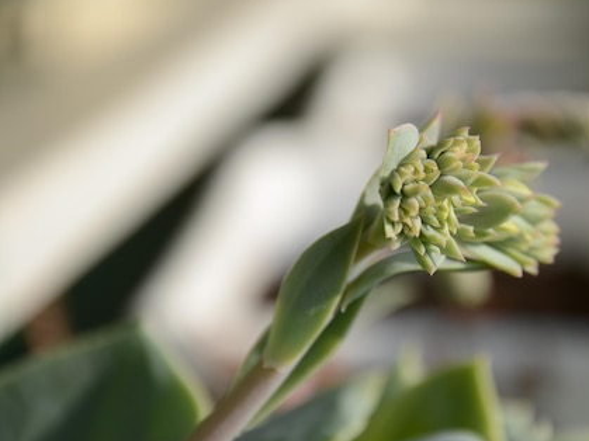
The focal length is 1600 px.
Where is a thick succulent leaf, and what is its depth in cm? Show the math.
Pixel: (311, 295)
Endpoints: (272, 367), (353, 219)
Apparent size = √((353 - 272)² + (367 - 219)²) = 169 px
Actual size ≈ 3.2 cm
Depth = focal length · actual size / apparent size = 1600 · 3.2 / 169 = 30.3 cm
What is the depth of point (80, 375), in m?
0.385
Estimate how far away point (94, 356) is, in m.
0.388
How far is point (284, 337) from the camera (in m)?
0.303
